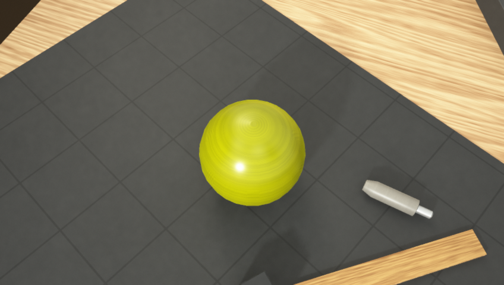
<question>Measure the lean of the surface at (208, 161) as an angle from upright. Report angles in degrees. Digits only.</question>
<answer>26</answer>
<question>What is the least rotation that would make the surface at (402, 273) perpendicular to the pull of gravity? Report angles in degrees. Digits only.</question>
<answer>0</answer>
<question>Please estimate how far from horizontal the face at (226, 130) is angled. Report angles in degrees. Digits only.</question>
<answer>27</answer>
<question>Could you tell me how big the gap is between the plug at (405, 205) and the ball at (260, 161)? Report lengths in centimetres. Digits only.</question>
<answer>5</answer>
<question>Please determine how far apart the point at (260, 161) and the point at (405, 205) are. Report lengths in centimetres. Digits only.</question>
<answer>11</answer>
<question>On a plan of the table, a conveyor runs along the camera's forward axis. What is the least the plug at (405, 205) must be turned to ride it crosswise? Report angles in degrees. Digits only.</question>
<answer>28</answer>
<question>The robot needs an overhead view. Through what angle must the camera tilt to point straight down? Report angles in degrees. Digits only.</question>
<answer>30</answer>
